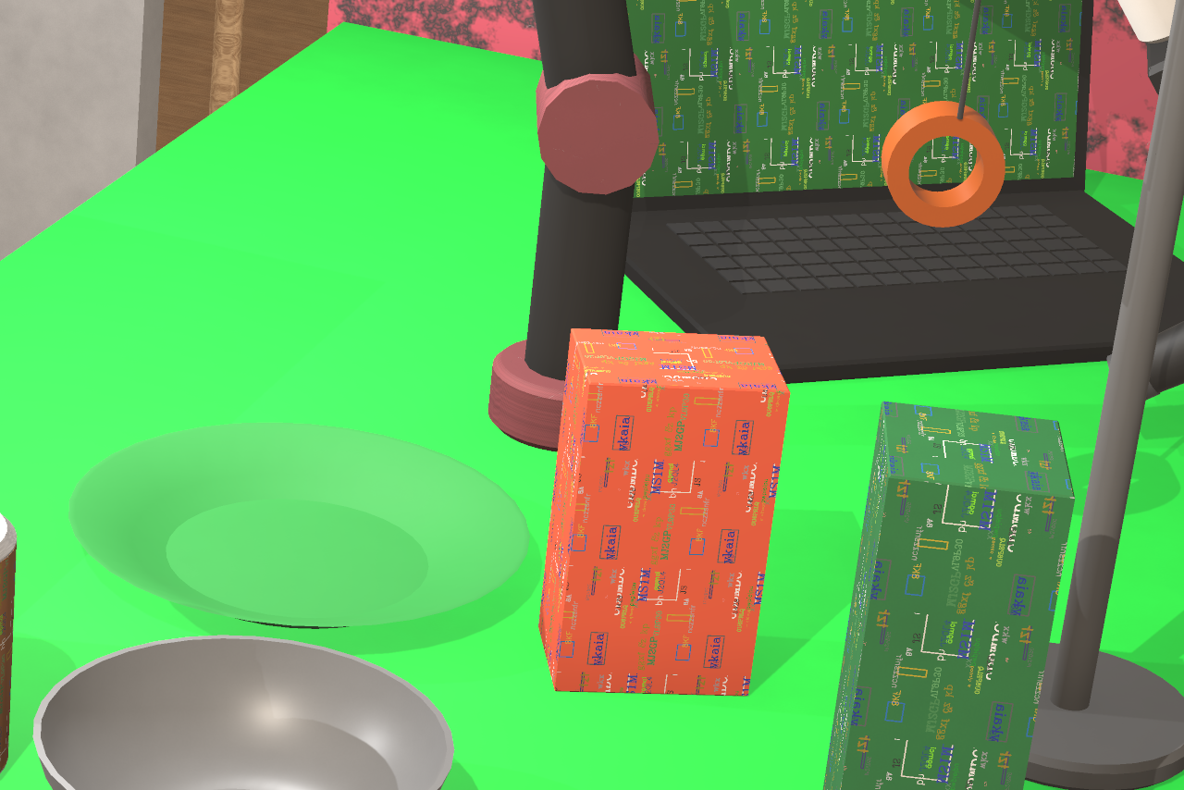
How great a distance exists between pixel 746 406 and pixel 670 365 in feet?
0.130

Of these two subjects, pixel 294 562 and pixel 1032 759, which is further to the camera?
pixel 294 562

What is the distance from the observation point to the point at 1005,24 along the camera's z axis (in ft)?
6.997

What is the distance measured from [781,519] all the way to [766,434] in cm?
23.6

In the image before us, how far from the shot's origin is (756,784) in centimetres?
145.3

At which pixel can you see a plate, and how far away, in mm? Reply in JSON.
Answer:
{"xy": [299, 524], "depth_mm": 1630}

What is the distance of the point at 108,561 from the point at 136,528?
0.065 m

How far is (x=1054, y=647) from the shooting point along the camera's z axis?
61.89 inches

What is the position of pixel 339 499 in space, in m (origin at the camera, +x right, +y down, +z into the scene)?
(-0.125, 0.052, 1.657)

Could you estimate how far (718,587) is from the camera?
150.0 cm

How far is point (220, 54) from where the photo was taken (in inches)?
128.60

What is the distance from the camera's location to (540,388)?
5.698 feet

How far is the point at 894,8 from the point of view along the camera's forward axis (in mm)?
2099

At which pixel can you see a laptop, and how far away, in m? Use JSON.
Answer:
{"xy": [818, 208], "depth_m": 2.095}

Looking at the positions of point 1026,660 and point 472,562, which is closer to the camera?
point 1026,660

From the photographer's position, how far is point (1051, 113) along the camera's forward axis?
2.159 meters

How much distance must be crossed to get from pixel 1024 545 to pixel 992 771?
0.102m

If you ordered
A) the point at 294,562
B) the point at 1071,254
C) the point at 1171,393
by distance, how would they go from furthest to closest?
the point at 1071,254 → the point at 1171,393 → the point at 294,562

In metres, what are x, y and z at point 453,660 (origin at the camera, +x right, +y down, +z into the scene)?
(-0.063, 0.121, 1.527)
